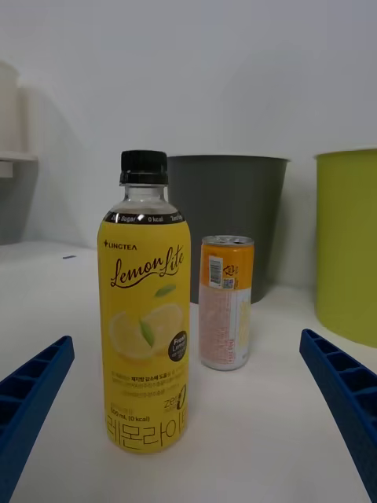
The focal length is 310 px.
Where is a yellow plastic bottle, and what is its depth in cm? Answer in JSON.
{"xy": [144, 313], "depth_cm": 19.0}
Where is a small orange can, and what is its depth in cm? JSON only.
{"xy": [225, 302], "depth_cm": 29.6}
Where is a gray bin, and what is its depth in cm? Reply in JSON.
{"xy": [223, 212], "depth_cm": 44.2}
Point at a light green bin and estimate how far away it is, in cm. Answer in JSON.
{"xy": [350, 243], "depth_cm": 36.2}
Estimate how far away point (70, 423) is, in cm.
24.5
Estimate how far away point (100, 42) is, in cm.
69.1
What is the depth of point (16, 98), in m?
0.873
